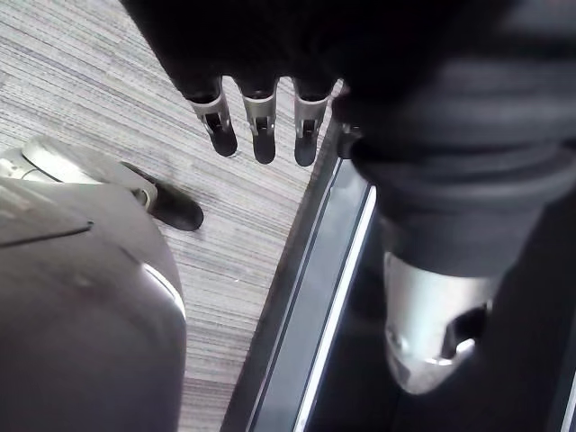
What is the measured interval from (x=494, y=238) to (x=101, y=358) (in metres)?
0.109

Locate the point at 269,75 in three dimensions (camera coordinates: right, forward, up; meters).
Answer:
(-0.008, 0.086, 0.046)

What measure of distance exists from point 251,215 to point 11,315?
56.2 centimetres

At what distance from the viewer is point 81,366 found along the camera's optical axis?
69 millimetres

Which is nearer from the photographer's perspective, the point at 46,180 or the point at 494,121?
the point at 494,121

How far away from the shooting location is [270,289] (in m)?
0.639

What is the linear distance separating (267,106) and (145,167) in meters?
0.493

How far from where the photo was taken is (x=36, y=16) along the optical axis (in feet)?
1.526

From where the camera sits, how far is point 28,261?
0.248 feet

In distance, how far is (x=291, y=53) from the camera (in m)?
0.071

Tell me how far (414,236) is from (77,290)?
9.8cm

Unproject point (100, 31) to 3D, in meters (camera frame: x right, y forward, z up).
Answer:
(-0.362, 0.504, 0.354)

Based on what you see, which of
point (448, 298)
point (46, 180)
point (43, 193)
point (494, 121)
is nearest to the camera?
point (494, 121)

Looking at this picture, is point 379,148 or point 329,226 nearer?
point 379,148

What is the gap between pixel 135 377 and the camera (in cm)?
8.5

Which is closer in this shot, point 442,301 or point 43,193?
point 442,301

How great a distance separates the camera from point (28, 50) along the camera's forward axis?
1.520 feet

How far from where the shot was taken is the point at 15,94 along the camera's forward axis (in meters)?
0.459

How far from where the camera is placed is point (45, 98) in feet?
1.561

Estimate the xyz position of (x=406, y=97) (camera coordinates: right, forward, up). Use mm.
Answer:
(22, 54, 25)

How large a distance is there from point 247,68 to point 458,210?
0.070m

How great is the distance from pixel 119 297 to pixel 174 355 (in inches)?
1.33

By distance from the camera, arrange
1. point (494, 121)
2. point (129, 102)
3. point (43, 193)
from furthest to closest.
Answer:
point (129, 102) → point (43, 193) → point (494, 121)
